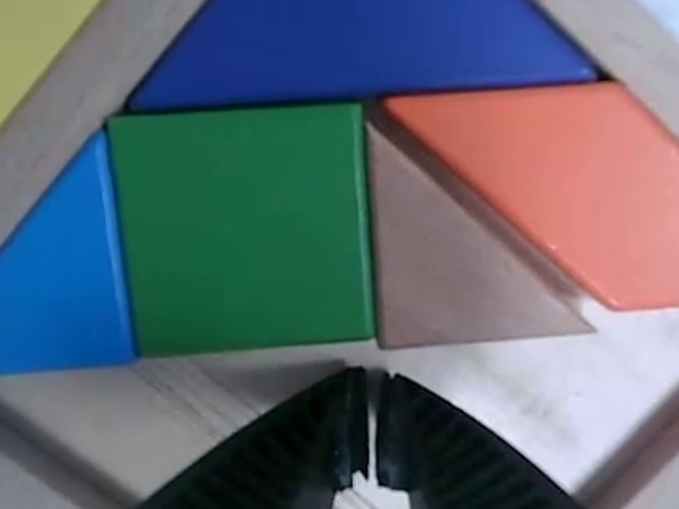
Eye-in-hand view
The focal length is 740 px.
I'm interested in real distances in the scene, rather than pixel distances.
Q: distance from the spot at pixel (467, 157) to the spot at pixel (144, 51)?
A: 4.8 cm
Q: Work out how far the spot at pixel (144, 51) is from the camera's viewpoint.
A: 10.7 cm
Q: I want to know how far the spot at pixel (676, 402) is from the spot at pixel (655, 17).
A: 6.4 cm
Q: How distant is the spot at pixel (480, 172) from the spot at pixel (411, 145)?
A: 1.1 cm
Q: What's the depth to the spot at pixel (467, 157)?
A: 10.9 cm
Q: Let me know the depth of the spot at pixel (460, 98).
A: 10.8 cm
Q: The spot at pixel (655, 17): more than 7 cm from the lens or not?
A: yes
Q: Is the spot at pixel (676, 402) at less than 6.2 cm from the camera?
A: no
